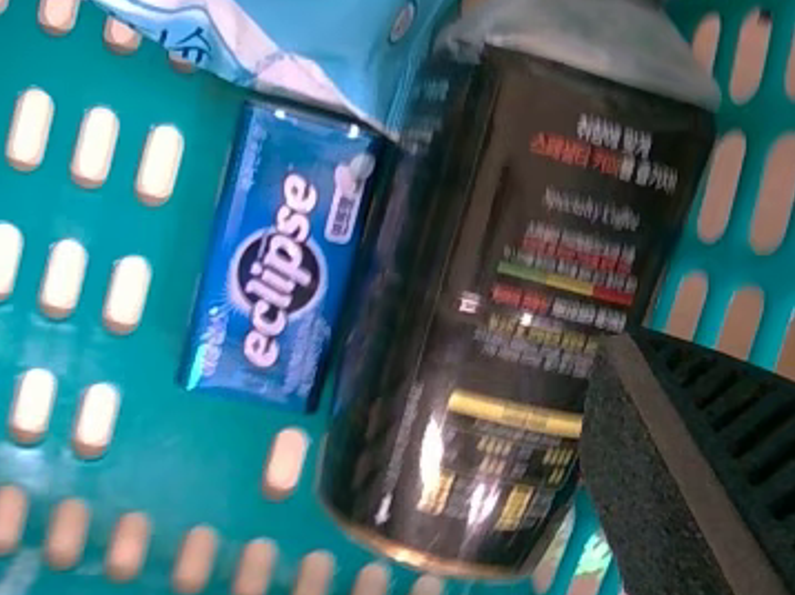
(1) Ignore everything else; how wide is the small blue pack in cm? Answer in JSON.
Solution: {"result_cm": 3.7}
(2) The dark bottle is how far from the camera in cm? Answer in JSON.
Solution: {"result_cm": 18.6}
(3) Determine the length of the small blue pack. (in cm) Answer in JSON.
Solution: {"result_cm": 7.5}
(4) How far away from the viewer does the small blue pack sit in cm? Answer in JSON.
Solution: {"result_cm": 22.1}
